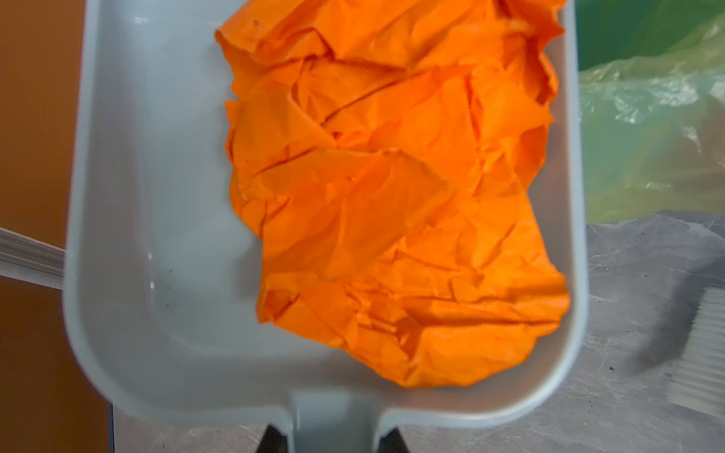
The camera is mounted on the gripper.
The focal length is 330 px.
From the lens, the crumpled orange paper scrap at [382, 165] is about 8.1 cm away.
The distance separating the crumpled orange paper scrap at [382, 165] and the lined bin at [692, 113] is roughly 14.4 cm.
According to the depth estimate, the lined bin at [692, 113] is 14.5 cm from the camera.
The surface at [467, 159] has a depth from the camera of 8.8 cm.
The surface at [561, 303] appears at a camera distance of 8.6 cm.
